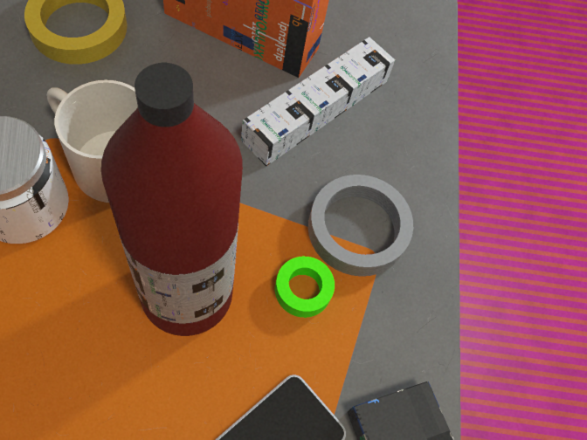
Find the distance between the jar seen at (7, 179) and the camera. Use centimeters. Answer in JSON.
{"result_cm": 52.6}
Find the distance between point (58, 424) and the camera. Use centimeters. Answer in JSON.
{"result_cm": 53.7}
Find the distance between the box seen at (316, 100) and the camera. Use centimeters. Answer in JSON.
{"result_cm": 67.1}
Find the distance between point (463, 419) and the camera. Use centimeters. Answer in JSON.
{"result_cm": 146.9}
Find the distance between point (468, 216) and the camera. Use centimeters. Answer in JSON.
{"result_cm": 170.8}
Find the distance between the bottle seen at (176, 202) and the camera. Use centimeters. Answer in JSON.
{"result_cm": 36.7}
Point (257, 10) — depth? Use centimeters. Answer in JSON.
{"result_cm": 67.3}
